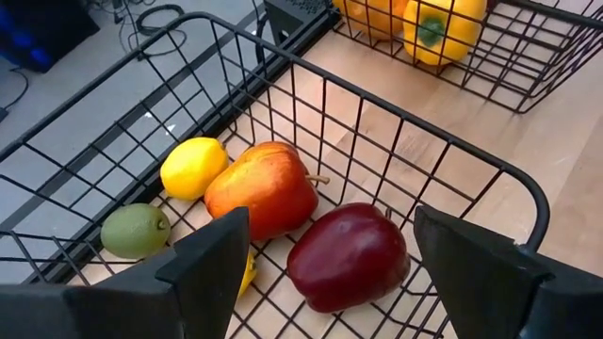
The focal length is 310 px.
Prompt: How far from the camera would you say the dark red apple located at (349, 260) is (mm)?
Response: 196

Prompt: How far from the camera would you say the lime located at (135, 231) is (mm)?
Response: 252

Prompt: which direction should the robot hand go, and how much, to face the dark red apple located at (349, 260) straight on
[mm]
Response: 19 to the right, then 65 down

Prompt: What's the planar correction from the current tool axis to the lime located at (135, 231) (mm)?
Response: 150 to the left, then 76 down

